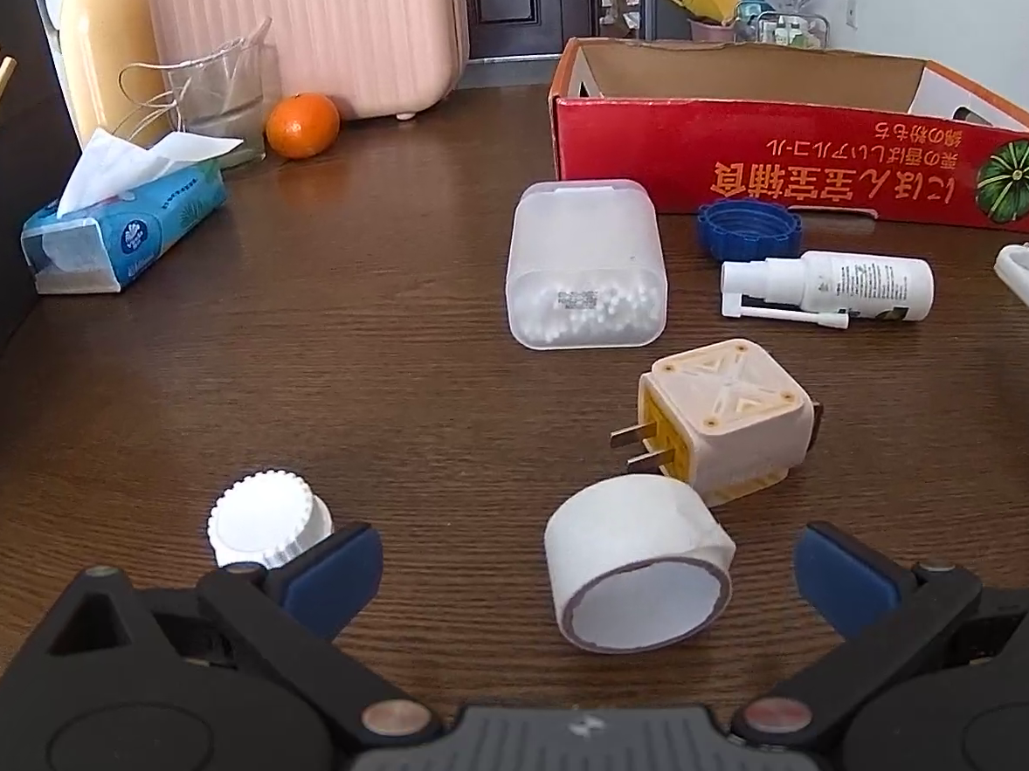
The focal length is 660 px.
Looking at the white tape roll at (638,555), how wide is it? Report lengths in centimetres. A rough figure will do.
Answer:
4 centimeters
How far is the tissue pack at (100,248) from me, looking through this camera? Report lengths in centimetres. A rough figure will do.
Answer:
32 centimeters
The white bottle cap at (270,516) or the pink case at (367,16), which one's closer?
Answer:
the white bottle cap
